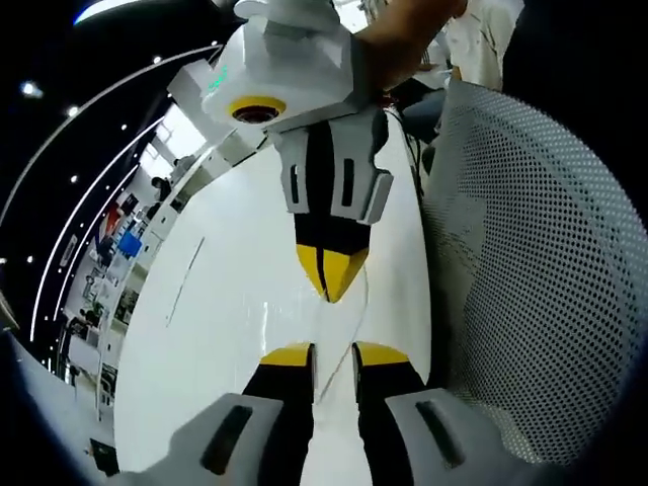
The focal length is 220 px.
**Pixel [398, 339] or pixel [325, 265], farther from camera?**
pixel [398, 339]

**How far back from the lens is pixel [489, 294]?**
about 122 millimetres

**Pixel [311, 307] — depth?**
about 255 millimetres

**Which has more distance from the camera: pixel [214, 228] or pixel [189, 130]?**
pixel [189, 130]

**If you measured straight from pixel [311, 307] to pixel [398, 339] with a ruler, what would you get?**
about 114 millimetres

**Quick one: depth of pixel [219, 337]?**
about 298 millimetres

